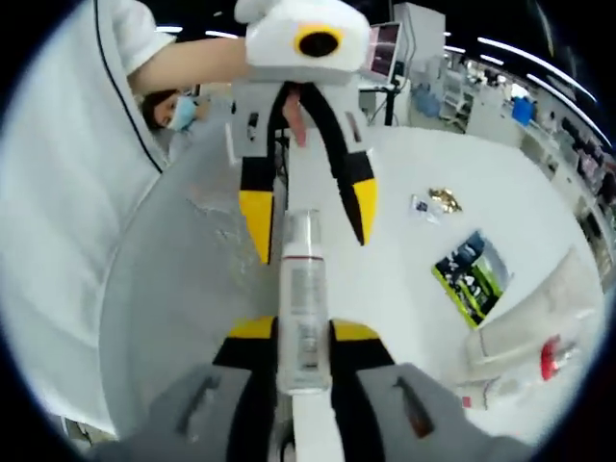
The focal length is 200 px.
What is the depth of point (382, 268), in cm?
25.4
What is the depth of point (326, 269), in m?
0.26
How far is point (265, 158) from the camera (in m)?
0.12
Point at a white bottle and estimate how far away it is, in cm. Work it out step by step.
Pixel: (306, 279)
Endpoints: (279, 303), (327, 301)
Size in the image = √((327 − 279)² + (303 − 301)²) = 48 px
True size ≈ 2.7 cm
Distance = focal length × true size / size in the image = 200 × 2.7 / 48 = 11.2 cm
